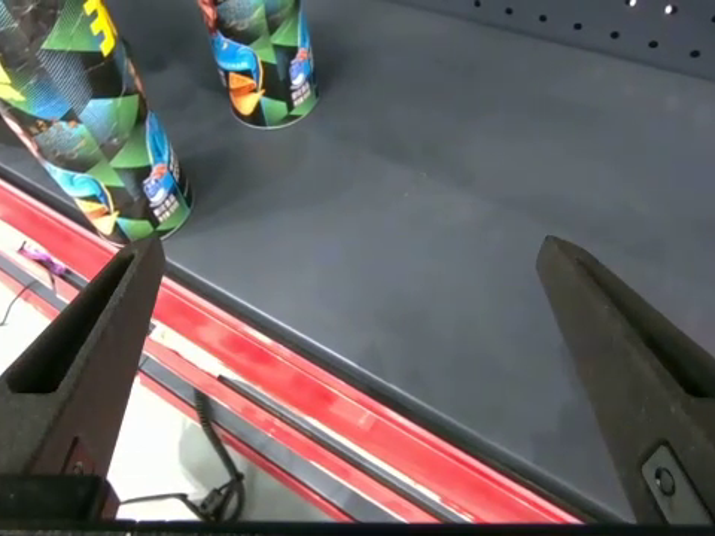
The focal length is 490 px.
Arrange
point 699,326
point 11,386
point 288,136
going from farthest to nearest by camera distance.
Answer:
point 288,136
point 699,326
point 11,386

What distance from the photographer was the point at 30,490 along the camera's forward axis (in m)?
0.057

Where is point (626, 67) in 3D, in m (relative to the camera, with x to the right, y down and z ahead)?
(0.188, -0.141, 0.364)

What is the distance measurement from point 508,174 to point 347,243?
0.111 m

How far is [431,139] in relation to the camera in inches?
13.01

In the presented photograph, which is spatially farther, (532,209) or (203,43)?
(203,43)

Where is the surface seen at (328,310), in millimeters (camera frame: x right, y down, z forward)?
(-16, 23, 266)

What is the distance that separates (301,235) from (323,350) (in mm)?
73

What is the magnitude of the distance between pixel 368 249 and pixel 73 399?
0.223 m

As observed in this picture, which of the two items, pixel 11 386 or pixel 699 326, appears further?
pixel 699 326

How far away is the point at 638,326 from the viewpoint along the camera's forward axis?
0.314ft

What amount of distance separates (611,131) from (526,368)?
0.179 m

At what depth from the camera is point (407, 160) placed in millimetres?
321

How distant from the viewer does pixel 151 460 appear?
3.358 feet

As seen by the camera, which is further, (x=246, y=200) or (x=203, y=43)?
(x=203, y=43)

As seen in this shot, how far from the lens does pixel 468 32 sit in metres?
0.389

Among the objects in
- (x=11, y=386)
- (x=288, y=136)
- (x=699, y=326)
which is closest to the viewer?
(x=11, y=386)

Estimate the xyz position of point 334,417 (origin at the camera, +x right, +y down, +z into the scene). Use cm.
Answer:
(-1.3, 8.2, 26.8)

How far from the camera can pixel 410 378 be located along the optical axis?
0.247 m

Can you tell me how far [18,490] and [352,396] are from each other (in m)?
0.202

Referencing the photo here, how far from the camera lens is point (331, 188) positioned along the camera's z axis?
1.015 feet

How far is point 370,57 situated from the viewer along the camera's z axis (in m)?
0.373

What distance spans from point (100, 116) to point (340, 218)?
0.141 meters
